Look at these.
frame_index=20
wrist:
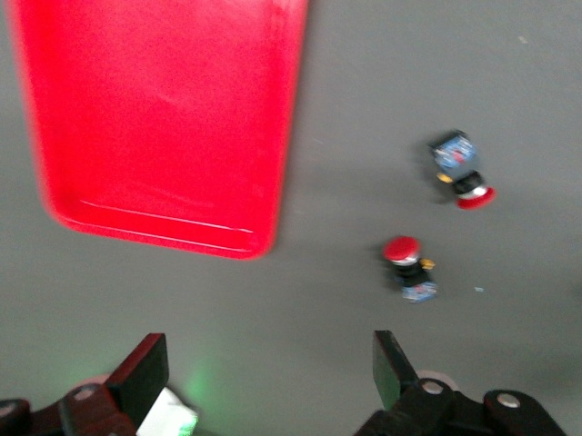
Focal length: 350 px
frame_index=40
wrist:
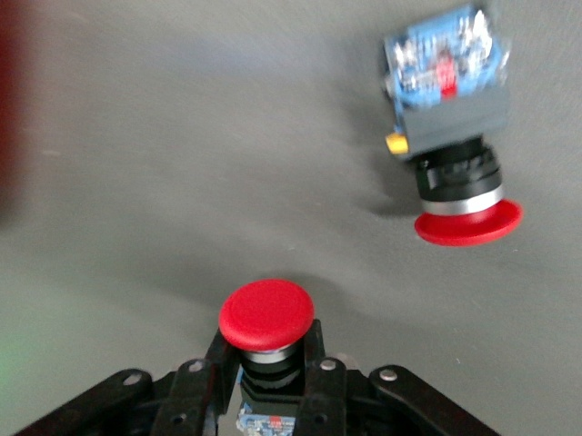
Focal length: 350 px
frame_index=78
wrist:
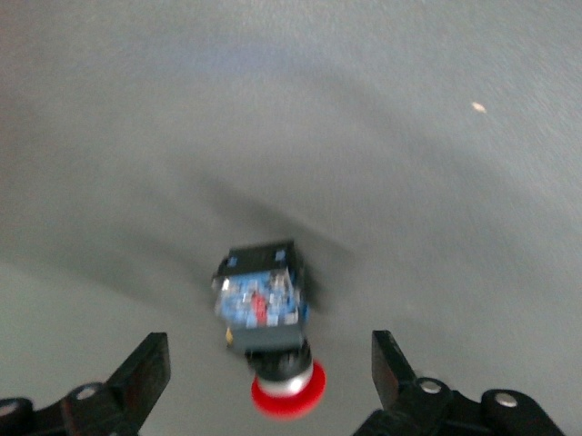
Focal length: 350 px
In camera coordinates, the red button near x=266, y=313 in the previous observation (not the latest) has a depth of 13.9 cm.
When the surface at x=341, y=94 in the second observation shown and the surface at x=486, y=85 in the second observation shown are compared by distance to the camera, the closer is the surface at x=486, y=85 in the second observation shown.
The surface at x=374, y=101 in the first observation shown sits 35.8 cm from the camera.
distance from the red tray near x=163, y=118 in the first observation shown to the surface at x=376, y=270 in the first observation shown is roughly 30.5 cm
